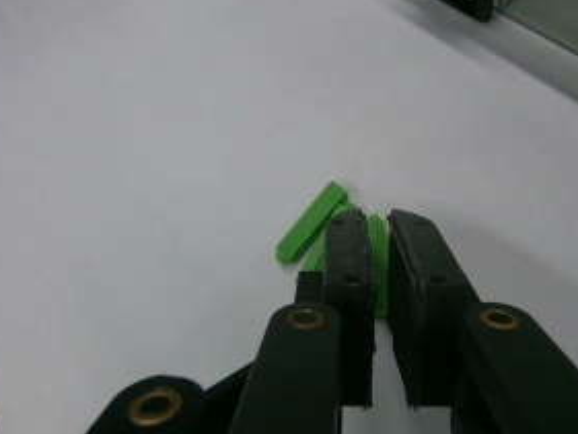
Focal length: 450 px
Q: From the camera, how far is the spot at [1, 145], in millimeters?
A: 177 mm
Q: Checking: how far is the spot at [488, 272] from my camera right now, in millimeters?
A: 103 mm
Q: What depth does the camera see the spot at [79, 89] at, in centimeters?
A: 17.6 cm
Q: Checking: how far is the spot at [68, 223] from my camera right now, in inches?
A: 6.0 in
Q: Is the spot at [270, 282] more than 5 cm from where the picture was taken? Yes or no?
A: yes
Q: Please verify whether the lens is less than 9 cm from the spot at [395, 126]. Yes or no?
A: no
